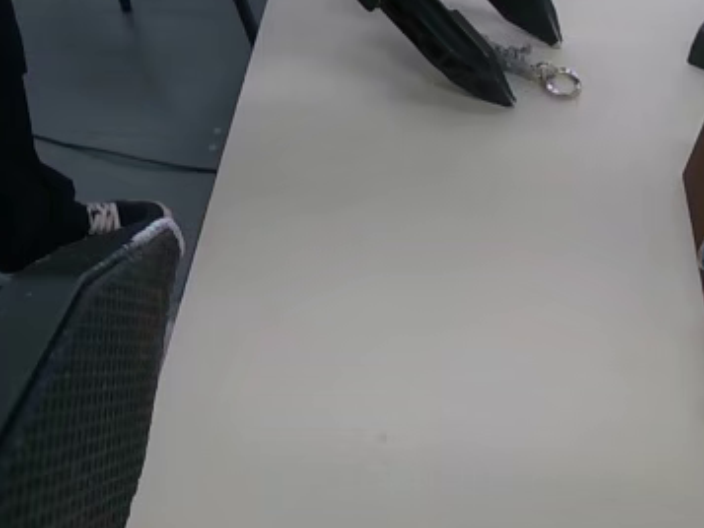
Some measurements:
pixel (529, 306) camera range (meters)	0.303
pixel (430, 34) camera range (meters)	0.361
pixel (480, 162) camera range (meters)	0.352
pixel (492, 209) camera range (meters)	0.335
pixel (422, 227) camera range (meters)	0.331
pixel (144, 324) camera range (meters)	0.091
